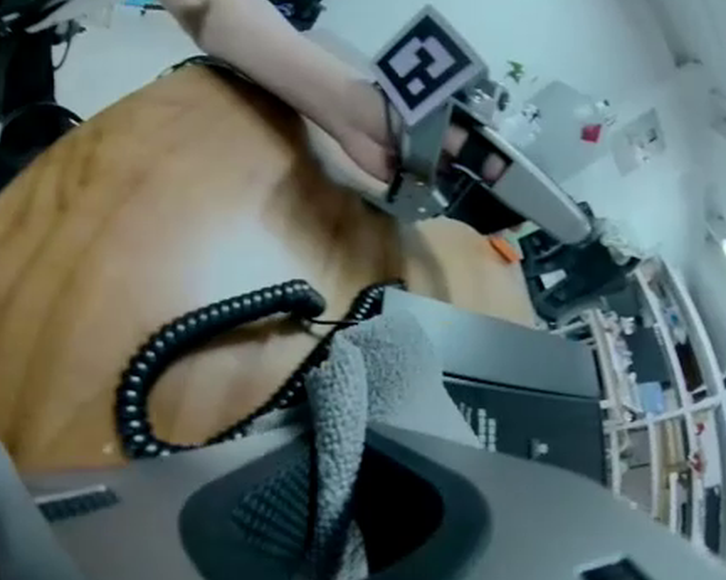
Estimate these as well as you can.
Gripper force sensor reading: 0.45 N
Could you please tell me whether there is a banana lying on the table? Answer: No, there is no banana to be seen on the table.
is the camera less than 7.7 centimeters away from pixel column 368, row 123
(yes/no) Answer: no
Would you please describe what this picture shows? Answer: A wrist-level view shows a textured grey cloth at the gripper, with a black coiled cord and a grey and dark device on a wooden table, while a person's hand holds another gripper bearing a black-and-white marker.
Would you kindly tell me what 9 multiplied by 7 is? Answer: 9 multiplied by 7 is 63.
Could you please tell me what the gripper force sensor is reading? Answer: The gripper force sensor is reading 0.45 N.
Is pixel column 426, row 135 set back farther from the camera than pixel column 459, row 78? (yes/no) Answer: yes
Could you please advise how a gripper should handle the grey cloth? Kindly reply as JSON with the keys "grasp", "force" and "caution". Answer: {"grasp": "pinch a fold of the fabric between the fingers", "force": "gentle but firm enough that it does not slip", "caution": "lift it clear of nearby items so that it does not snag"}
